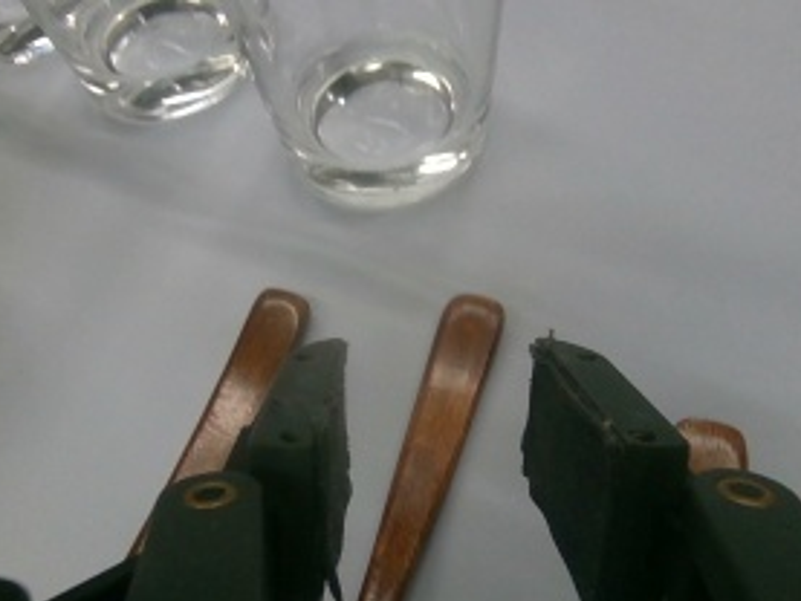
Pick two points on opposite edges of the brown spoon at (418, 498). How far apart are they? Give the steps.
Actual size: about 1.2 cm
Opposite edges: (391, 489), (440, 505)
Size in pixels = sqrt((440 - 391)^2 + (505 - 489)^2) = 52 px
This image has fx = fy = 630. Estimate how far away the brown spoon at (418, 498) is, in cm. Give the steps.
Distance from the camera = focal length * actual size / size in pixels = 630 * 1.2 / 52 = 14.5 cm
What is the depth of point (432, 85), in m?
0.157
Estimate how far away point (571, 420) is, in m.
0.085
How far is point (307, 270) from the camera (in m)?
0.180
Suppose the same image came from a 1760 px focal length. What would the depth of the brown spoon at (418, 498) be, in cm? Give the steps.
Distance from the camera = focal length * actual size / size in pixels = 1760 * 1.2 / 52 = 40.6 cm
